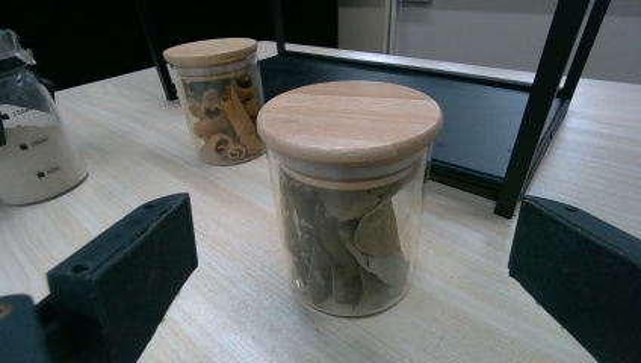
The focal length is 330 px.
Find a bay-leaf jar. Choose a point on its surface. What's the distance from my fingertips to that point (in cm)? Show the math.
Where the fingertips would meet: pixel (346, 207), depth ≈ 11.2 cm
Bay-leaf jar: pixel (348, 198), depth ≈ 11.1 cm
Ahead = object depth - fingertip depth = 11.1 - 11.2 = -0.1 cm
Right of the fingertips ≈ 0.1 cm
Down from the fingertips ≈ -0.3 cm
Total distance = √(ahead² + right² + down²) = √((-0.1)² + 0.1² + (-0.3)²) = 0.3 cm
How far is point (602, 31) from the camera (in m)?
1.160
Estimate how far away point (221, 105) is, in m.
0.233
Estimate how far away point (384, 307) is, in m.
0.147
